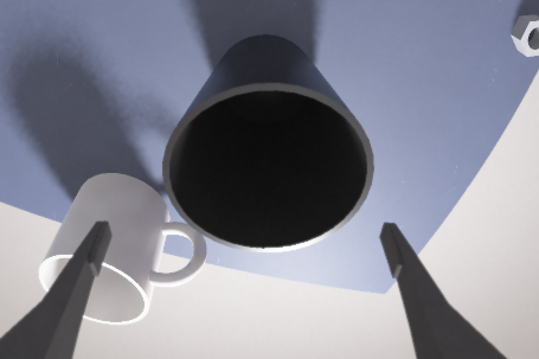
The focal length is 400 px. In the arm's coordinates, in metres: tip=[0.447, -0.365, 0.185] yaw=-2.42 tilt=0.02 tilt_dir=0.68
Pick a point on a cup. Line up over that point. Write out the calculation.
Cup: pixel (267, 152)
Where the gripper would land: (251, 66)
Gap right in the image ≈ 0.010 m
Gap up in the image ≈ -0.045 m
Image right, in the arm's axes = (cos(yaw), sin(yaw)) = (cos(-2.42), sin(-2.42)) = (-0.751, -0.661)
Image up, in the arm's axes = (-sin(yaw), cos(yaw)) = (0.661, -0.751)
Move = gap right · image right + gap up · image up = 0.010 · (-0.751, -0.661) + (-0.045) · (0.661, -0.751) = (-0.037, 0.027) m
Target = tip + move = (0.447, -0.365) + (-0.037, 0.027) = (0.410, -0.338) m
Length of the move = √((-0.037)² + 0.027²) = 0.046 m
Lined up before moving (within 0.02 m)? 0.046 ≥ 0.02, so no
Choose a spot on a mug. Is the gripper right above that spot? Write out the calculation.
Mug: pixel (128, 247)
Where the gripper would land: (251, 66)
Gap right in the image ≈ -0.080 m
Gap up in the image ≈ -0.101 m
Image right, in the arm's axes = (cos(yaw), sin(yaw)) = (cos(-2.42), sin(-2.42)) = (-0.751, -0.661)
Image up, in the arm's axes = (-sin(yaw), cos(yaw)) = (0.661, -0.751)
Move = gap right · image right + gap up · image up = -0.080 · (-0.751, -0.661) + (-0.101) · (0.661, -0.751) = (-0.007, 0.129) m
Target = tip + move = (0.447, -0.365) + (-0.007, 0.129) = (0.440, -0.236) m
Length of the move = √((-0.007)² + 0.129²) = 0.129 m
Lined up (within 0.02 m)? 0.129 ≥ 0.02, so no
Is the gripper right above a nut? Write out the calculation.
Nut: pixel (538, 36)
Where the gripper would land: (251, 66)
Gap right in the image ≈ 0.204 m
Gap up in the image ≈ 0.035 m
Image right, in the arm's axes = (cos(yaw), sin(yaw)) = (cos(-2.42), sin(-2.42)) = (-0.751, -0.661)
Image up, in the arm's axes = (-sin(yaw), cos(yaw)) = (0.661, -0.751)
Move = gap right · image right + gap up · image up = 0.204 · (-0.751, -0.661) + 0.035 · (0.661, -0.751) = (-0.130, -0.161) m
Target = tip + move = (0.447, -0.365) + (-0.130, -0.161) = (0.317, -0.526) m
Length of the move = √((-0.130)² + (-0.161)²) = 0.207 m
Lined up (within 0.02 m)? 0.207 ≥ 0.02, so no
